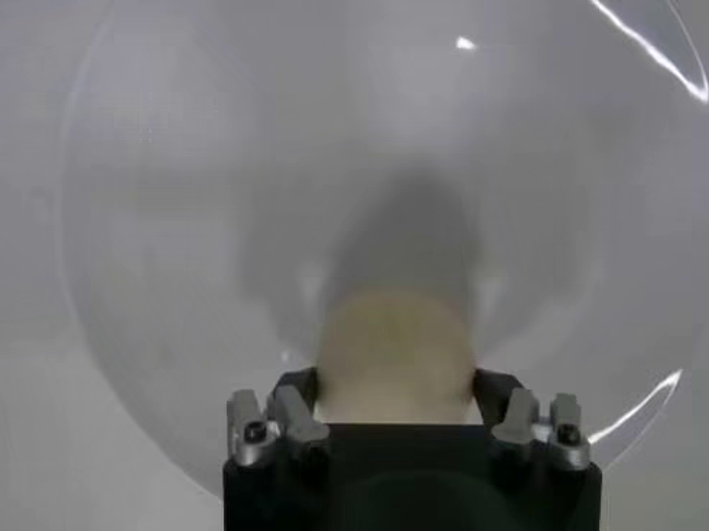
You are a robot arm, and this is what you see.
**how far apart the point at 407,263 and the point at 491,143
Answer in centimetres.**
Approximately 7.5 centimetres

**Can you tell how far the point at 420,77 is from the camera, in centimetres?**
Approximately 24.1 centimetres

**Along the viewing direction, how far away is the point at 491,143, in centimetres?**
Approximately 24.3 centimetres

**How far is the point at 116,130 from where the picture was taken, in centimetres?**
Approximately 22.9 centimetres

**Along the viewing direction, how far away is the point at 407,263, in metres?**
Approximately 0.246 metres

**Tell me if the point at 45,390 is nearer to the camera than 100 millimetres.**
No

